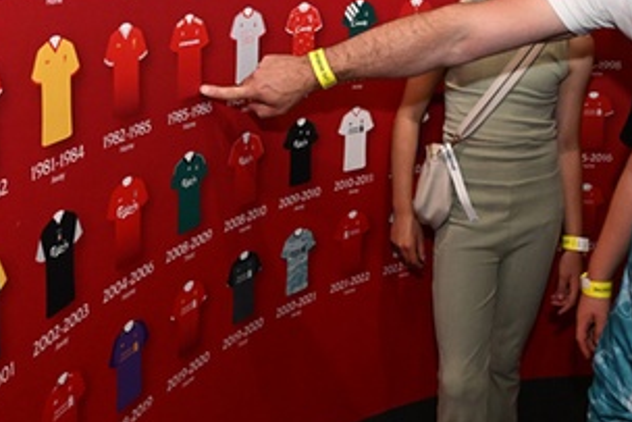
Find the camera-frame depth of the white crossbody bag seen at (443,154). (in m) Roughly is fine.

Roughly 2.28 metres

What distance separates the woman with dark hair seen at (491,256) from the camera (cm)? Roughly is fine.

Roughly 228 centimetres

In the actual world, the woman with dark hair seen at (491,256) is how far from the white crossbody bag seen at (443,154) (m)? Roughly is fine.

Roughly 0.22 metres

